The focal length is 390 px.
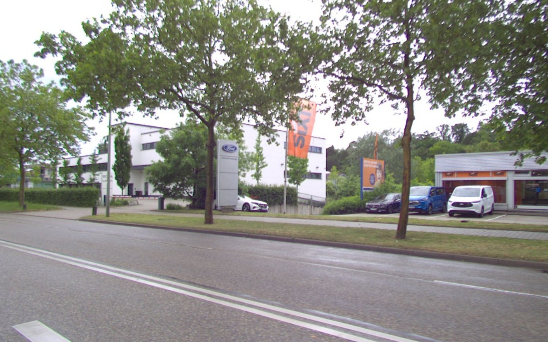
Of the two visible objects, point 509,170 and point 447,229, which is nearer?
point 447,229

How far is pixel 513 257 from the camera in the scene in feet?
29.9

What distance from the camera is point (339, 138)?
15226 millimetres

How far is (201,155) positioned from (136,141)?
32.9 metres

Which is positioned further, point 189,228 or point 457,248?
point 189,228

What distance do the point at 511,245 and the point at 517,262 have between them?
2.16 meters

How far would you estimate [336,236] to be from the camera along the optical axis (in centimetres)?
1295

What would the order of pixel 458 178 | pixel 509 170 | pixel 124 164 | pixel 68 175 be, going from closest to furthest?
pixel 509 170
pixel 458 178
pixel 124 164
pixel 68 175

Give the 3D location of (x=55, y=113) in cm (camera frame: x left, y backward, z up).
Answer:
(1898, -3413, 485)

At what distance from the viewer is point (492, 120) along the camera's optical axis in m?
18.5

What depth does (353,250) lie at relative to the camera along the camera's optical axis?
37.2ft

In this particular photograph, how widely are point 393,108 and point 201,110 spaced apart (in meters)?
9.86

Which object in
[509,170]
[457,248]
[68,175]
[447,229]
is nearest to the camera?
[457,248]

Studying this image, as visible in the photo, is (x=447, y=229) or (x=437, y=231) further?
(x=447, y=229)

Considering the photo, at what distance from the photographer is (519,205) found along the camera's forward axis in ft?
103

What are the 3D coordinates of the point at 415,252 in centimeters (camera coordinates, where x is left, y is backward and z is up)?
(-378, -1025, -211)

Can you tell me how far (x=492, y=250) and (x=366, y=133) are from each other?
234 feet

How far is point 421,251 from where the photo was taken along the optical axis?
33.4 ft

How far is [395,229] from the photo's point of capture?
14.9m

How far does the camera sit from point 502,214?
26966 mm

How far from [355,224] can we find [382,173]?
52.5 feet

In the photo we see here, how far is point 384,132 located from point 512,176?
2035 inches

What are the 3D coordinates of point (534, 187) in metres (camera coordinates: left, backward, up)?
(-22.12, -32.76, -1.35)
